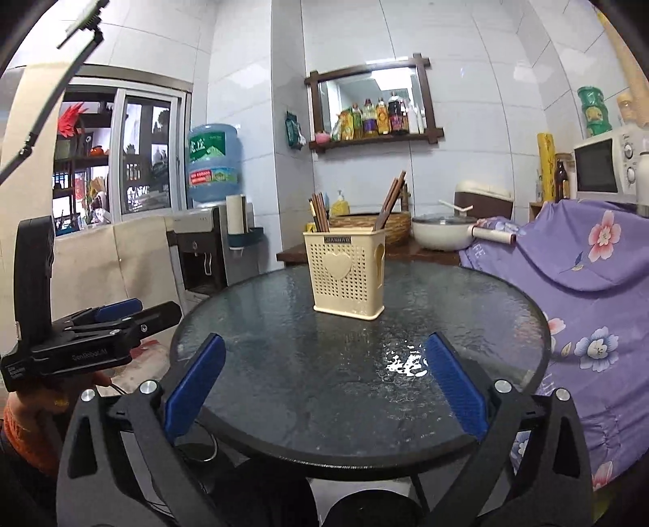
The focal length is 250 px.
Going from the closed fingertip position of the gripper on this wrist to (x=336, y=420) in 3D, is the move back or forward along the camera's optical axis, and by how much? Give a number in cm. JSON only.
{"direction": "forward", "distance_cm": 8.9}

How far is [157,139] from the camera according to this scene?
1.004m

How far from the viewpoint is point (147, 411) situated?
0.055 metres

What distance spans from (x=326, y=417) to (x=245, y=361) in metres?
0.161

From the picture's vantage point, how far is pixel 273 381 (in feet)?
0.944

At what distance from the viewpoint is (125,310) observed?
0.643ft

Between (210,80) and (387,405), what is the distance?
1.798 metres

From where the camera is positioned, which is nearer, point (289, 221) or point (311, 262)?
point (311, 262)

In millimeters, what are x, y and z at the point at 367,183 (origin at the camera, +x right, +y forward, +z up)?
(247, 1364, 447)

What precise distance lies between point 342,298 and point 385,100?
1245 mm

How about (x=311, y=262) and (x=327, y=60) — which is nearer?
(x=311, y=262)

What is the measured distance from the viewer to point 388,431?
19.3 centimetres

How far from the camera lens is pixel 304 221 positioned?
4.578 feet

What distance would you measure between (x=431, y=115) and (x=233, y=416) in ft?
4.778

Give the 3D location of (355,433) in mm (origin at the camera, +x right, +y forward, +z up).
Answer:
(30, 198, -165)

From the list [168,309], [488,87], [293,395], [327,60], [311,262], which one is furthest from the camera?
[327,60]

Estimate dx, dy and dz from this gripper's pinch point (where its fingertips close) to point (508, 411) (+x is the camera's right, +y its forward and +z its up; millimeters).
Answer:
(58, -77, -11)

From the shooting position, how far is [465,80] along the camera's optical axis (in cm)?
96.2

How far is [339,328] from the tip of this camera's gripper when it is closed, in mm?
300

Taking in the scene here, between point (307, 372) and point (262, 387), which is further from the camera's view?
point (307, 372)

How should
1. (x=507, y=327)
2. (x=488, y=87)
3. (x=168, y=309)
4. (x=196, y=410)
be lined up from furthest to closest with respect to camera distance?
(x=488, y=87), (x=507, y=327), (x=168, y=309), (x=196, y=410)

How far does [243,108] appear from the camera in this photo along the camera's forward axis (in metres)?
1.109

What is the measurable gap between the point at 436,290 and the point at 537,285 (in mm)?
396

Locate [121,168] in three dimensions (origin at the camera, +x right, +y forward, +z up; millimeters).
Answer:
(-979, 839, 451)

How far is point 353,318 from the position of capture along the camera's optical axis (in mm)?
450

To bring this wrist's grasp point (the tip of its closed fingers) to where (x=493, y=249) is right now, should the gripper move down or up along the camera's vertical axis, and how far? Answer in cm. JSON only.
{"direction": "up", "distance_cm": 8.0}

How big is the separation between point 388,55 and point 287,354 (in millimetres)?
1631
